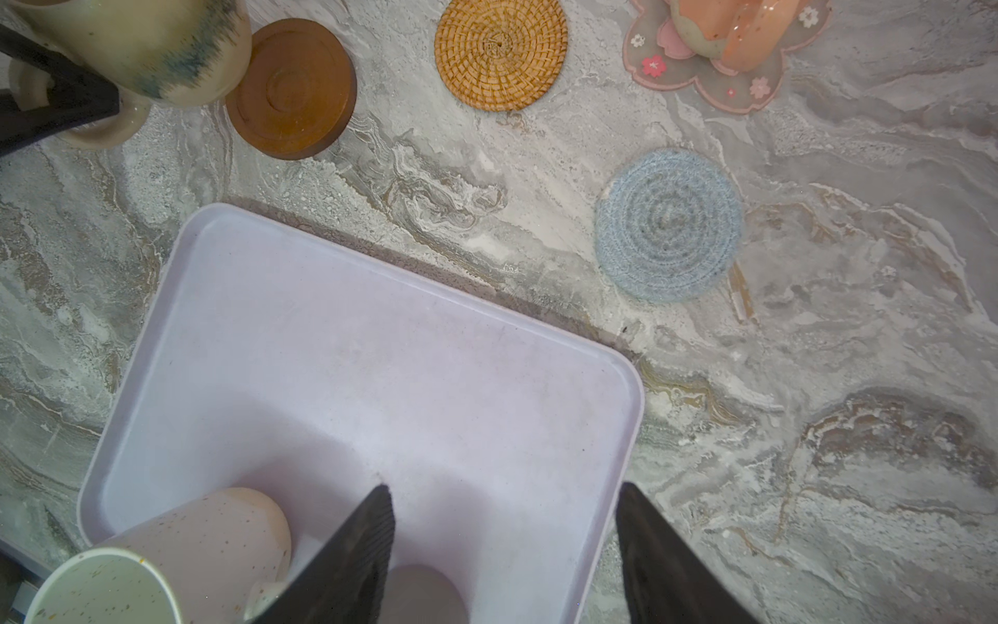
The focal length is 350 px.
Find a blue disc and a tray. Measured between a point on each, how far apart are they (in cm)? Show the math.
Blue disc: at (670, 206), depth ~ 26.1 cm
Tray: at (320, 375), depth ~ 27.5 cm
Offset in the image plane ~ 29.3 cm
Depth offset = 27.5 - 26.1 = 1.4 cm
Straight-line distance = sqrt(offset in the image plane**2 + depth offset**2) = sqrt(29.3**2 + 1.4**2) = 29.3 cm
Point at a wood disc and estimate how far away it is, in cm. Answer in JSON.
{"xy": [292, 100], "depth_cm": 29.2}
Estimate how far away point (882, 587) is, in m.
0.234
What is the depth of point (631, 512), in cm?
8.9
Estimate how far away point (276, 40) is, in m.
0.295
